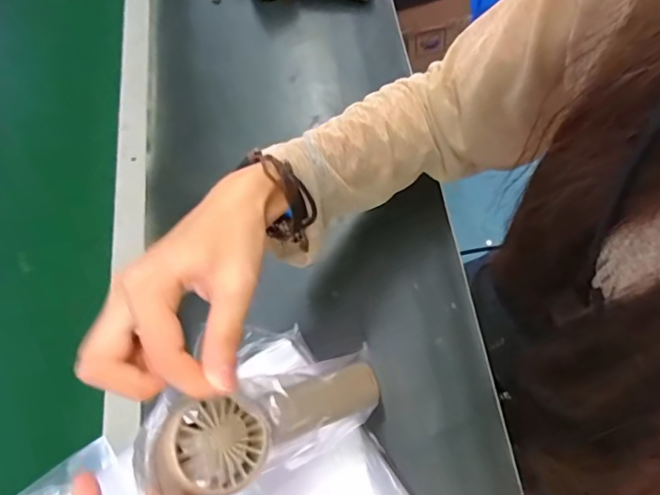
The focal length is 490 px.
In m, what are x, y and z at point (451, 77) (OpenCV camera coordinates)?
(0.099, -0.137, 0.389)

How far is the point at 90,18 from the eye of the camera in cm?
76.4

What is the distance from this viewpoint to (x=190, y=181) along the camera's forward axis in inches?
21.25

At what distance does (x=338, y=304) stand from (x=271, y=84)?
26.6 cm

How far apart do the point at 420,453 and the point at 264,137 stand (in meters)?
0.37

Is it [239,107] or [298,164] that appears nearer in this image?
[298,164]

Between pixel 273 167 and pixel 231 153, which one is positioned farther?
pixel 231 153

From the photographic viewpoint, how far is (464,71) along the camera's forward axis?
370mm

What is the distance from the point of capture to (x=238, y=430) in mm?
270

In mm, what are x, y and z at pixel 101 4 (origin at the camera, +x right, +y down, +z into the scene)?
(-333, -360, 774)

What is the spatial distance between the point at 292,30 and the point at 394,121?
0.31 meters

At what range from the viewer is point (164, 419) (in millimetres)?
254

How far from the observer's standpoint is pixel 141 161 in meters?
0.56

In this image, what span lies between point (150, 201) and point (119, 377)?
0.31 metres

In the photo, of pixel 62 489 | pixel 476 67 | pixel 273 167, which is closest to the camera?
pixel 273 167

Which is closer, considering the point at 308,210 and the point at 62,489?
the point at 308,210

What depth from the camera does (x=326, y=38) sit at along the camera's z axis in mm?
615

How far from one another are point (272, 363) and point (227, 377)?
0.19m

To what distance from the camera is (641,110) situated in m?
0.20

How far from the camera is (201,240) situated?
0.27m

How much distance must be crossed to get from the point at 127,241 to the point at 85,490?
1.104 feet

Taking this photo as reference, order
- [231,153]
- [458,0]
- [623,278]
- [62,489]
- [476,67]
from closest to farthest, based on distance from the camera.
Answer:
[623,278], [476,67], [62,489], [231,153], [458,0]

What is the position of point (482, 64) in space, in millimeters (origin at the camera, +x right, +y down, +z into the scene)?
(112, -133, 349)
